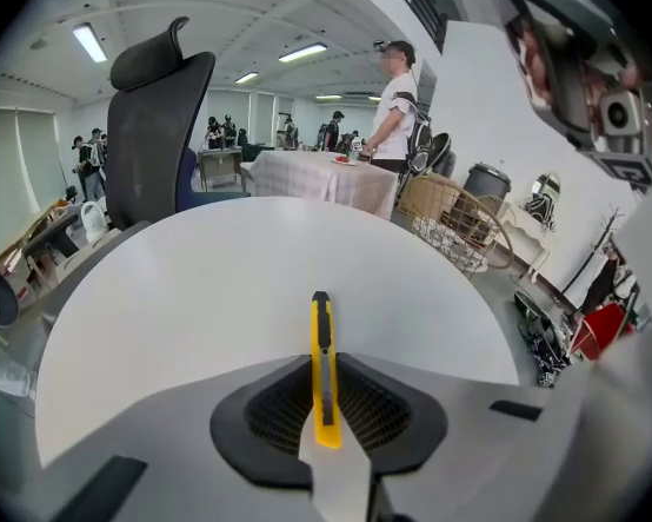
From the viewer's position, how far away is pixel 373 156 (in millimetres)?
1098

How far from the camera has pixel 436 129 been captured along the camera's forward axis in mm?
2331

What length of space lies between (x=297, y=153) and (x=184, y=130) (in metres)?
0.75

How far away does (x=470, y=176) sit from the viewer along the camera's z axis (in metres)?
1.99

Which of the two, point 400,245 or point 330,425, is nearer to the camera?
point 330,425

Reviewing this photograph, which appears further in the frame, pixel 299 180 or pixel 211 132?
pixel 211 132

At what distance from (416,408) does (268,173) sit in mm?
1078

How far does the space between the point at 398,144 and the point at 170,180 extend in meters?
1.24

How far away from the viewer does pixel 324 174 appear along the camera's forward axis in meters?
0.68

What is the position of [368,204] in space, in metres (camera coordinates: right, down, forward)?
(0.237, -0.315, 0.953)

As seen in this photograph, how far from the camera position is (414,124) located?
37.45 inches

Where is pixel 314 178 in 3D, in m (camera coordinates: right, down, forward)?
(-0.046, -0.344, 0.708)

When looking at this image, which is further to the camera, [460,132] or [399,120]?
[460,132]

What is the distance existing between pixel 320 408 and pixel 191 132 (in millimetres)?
551

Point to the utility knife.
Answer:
[320,354]

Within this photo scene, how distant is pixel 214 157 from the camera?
2.44m

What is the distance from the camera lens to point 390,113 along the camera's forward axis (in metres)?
0.94

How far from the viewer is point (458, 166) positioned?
2.28m
